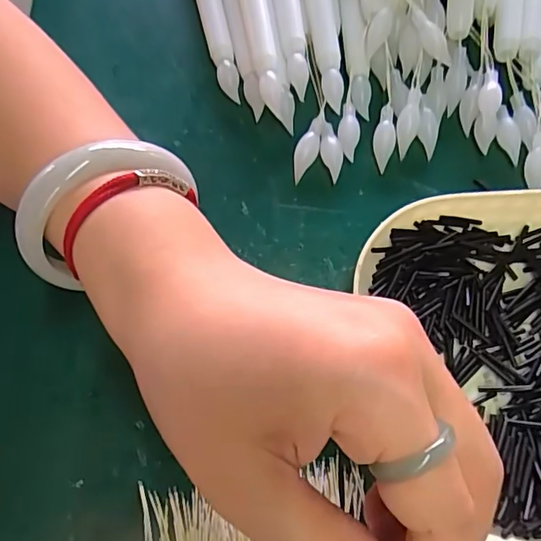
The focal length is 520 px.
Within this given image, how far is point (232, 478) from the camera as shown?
0.415 ft

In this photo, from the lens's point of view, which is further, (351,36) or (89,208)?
(351,36)

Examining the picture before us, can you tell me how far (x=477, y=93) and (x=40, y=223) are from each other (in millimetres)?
214

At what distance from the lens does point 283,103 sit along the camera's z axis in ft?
0.84

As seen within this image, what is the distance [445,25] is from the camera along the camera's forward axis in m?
0.26

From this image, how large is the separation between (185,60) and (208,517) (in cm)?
22.0

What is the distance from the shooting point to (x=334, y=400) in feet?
0.36

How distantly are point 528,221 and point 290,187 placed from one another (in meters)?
0.11

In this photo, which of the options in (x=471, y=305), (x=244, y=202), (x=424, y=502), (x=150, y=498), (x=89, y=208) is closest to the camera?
(x=424, y=502)

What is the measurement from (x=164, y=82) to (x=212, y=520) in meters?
0.21

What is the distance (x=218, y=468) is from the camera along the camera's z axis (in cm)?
12.7

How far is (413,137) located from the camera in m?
0.26

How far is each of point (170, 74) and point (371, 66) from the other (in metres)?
0.10

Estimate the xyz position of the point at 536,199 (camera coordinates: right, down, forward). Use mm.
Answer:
(118, -31, 231)

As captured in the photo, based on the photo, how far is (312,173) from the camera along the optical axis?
0.25 metres

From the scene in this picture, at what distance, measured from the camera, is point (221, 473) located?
127mm

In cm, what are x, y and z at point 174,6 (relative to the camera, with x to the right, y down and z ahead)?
(-5.2, -14.3, 28.6)

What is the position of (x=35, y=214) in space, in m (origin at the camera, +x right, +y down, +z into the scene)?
(-0.076, -0.017, 0.167)

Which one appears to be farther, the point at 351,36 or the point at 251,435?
the point at 351,36

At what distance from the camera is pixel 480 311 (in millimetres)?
222

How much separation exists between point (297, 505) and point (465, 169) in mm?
190

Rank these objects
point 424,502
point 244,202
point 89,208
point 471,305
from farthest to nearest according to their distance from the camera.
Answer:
point 244,202
point 471,305
point 89,208
point 424,502

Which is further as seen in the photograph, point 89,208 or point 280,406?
point 89,208
